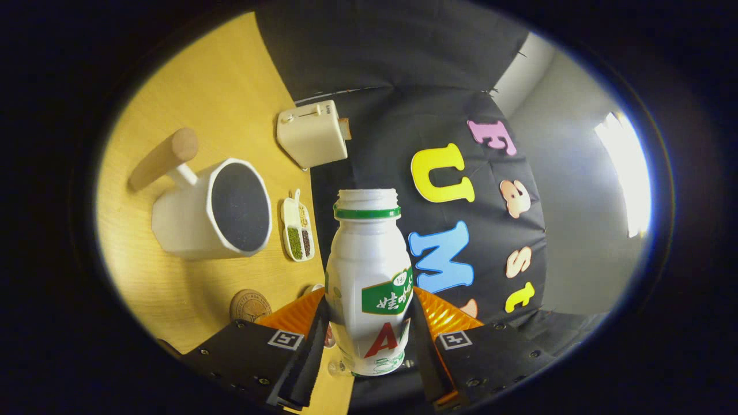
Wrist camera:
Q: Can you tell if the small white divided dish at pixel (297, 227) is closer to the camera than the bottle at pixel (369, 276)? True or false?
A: false
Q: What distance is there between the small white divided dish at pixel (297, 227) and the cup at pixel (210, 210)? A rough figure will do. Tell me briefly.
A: 374 mm or so.
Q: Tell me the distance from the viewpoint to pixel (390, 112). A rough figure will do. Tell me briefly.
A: It's roughly 860 mm from the lens.
